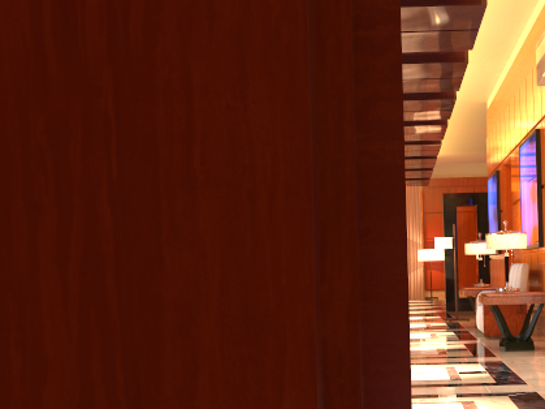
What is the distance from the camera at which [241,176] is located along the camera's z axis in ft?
1.88

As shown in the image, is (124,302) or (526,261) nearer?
(124,302)

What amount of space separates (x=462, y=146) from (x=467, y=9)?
20401mm

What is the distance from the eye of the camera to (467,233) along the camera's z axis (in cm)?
3547

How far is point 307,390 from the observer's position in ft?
1.85

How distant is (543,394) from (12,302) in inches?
301

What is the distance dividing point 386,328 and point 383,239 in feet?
0.15

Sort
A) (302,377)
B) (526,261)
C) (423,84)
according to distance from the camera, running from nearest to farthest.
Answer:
(302,377) → (423,84) → (526,261)

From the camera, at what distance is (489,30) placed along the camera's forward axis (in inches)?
627

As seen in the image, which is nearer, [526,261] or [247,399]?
[247,399]

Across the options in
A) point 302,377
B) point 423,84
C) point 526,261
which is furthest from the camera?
point 526,261

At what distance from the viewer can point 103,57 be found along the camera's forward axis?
0.58 meters

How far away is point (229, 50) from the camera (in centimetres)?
58

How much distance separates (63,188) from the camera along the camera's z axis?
1.91ft

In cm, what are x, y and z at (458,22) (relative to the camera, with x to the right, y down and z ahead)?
(181, -177, 1119)

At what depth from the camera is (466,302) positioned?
24.0m

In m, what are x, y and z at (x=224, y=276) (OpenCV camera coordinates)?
(-0.02, 0.04, 0.57)

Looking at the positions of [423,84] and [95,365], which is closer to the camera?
[95,365]

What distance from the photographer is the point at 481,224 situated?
24032mm

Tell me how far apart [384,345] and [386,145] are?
105 mm

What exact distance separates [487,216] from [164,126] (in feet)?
78.4

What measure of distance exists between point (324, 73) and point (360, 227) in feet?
0.27

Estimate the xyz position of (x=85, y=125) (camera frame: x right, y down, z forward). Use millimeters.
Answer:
(-92, -38, 583)
